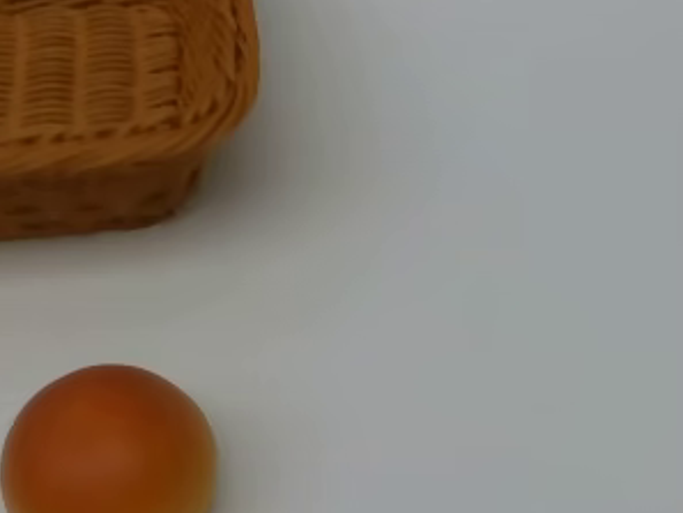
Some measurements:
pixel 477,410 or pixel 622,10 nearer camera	pixel 477,410
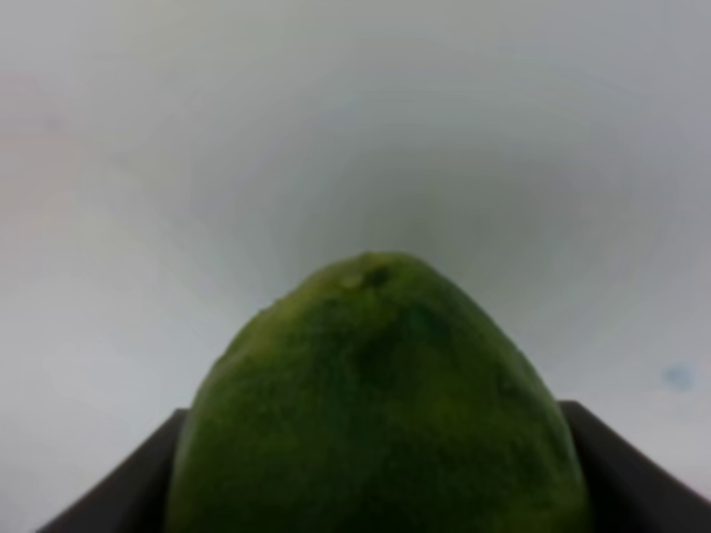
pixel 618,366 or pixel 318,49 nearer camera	pixel 318,49
